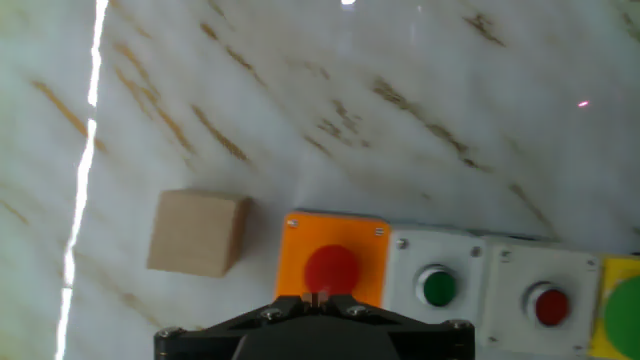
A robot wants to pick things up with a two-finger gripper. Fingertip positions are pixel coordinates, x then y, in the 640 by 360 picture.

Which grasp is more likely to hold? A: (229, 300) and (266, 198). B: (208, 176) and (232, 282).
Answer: B

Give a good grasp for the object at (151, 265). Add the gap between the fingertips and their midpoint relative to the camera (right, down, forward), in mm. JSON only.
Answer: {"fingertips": [[153, 208], [241, 273]], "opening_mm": 89, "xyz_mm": [-102, 54, 370]}

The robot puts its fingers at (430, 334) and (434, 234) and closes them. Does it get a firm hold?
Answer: Yes

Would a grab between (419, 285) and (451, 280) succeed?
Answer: No

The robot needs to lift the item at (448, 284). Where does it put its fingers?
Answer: [[404, 302], [465, 267]]

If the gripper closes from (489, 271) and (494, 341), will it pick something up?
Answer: No

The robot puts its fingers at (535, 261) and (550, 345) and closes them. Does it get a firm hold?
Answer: Yes

